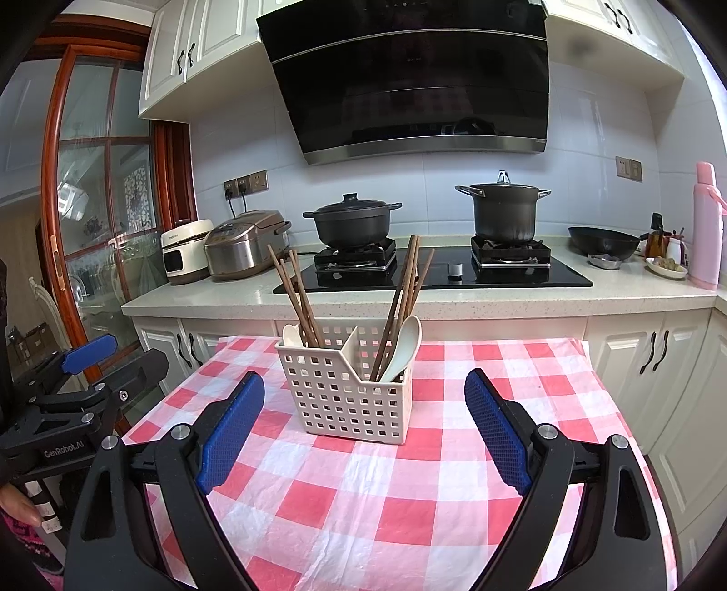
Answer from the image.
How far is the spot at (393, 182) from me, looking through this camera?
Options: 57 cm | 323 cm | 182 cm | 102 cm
102 cm
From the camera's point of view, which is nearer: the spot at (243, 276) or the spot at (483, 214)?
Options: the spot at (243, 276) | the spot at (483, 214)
the spot at (483, 214)
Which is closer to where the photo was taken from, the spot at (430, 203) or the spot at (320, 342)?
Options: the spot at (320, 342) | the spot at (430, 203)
the spot at (320, 342)
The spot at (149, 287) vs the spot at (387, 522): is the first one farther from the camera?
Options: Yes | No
Yes
